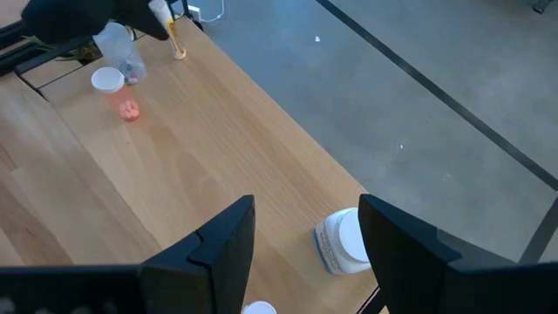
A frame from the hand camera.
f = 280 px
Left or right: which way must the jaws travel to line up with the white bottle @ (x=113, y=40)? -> left
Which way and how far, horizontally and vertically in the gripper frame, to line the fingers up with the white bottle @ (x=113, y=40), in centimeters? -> left by 18.3 centimeters, up by 6.7 centimeters
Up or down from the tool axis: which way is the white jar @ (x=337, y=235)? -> down
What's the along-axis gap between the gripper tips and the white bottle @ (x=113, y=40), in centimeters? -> approximately 20.8 centimeters
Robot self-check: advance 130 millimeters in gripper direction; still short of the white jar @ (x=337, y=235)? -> no
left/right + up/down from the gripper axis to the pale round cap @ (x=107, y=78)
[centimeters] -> left by 17.7 centimeters, up by 3.3 centimeters
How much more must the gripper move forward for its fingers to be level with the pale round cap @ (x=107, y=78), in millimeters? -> approximately 175 millimeters
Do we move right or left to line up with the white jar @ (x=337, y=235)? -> right
